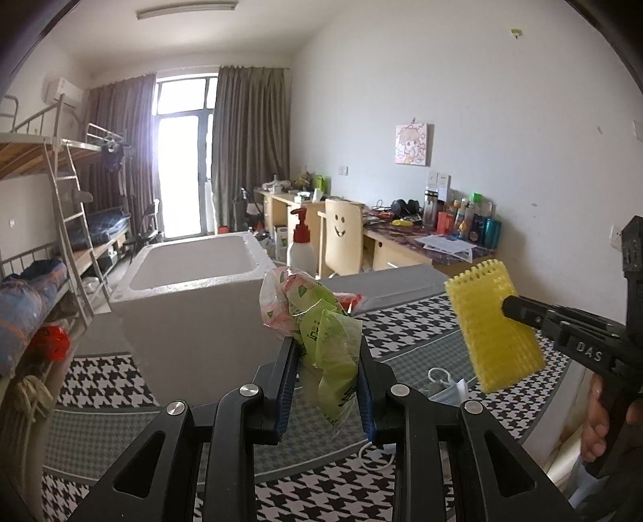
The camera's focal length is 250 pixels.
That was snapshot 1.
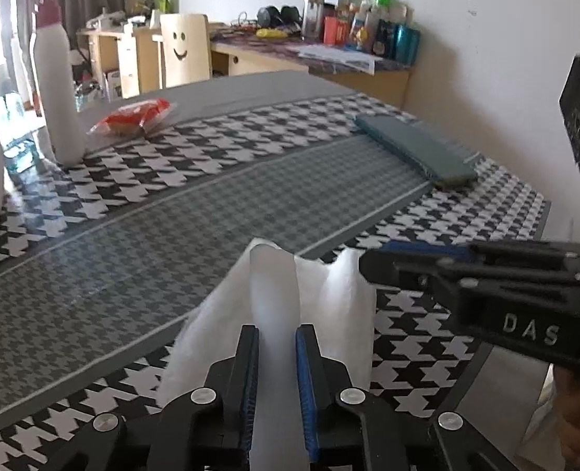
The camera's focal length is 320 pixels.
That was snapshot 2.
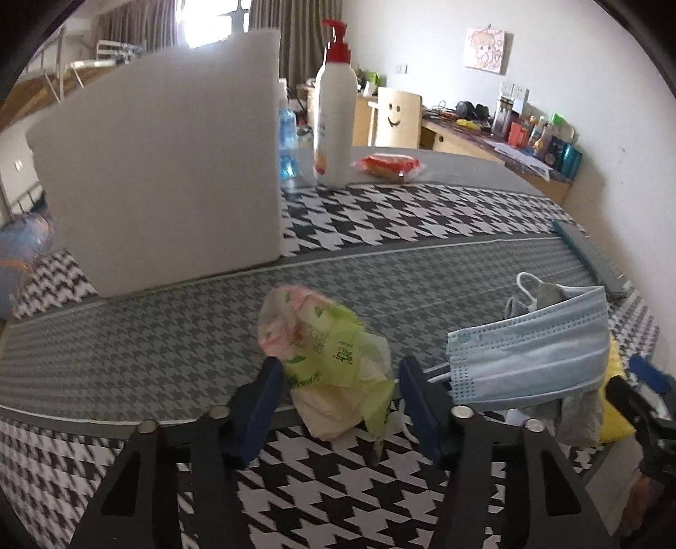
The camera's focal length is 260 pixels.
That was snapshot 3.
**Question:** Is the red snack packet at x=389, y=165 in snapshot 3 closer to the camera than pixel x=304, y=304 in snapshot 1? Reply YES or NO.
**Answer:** NO

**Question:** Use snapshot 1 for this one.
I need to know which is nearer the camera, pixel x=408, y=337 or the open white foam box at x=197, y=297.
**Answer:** the open white foam box at x=197, y=297

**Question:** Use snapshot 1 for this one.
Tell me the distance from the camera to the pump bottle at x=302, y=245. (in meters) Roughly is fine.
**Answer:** 0.37m

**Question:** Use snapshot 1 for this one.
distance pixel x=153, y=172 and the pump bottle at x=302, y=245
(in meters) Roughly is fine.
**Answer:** 3.66m

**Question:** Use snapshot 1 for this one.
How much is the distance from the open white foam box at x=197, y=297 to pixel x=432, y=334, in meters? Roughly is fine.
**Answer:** 0.39m

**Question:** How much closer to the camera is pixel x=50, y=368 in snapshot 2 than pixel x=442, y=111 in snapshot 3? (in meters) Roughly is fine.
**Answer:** 0.93m

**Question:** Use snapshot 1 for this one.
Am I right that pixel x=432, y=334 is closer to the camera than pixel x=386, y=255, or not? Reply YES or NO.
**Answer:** YES

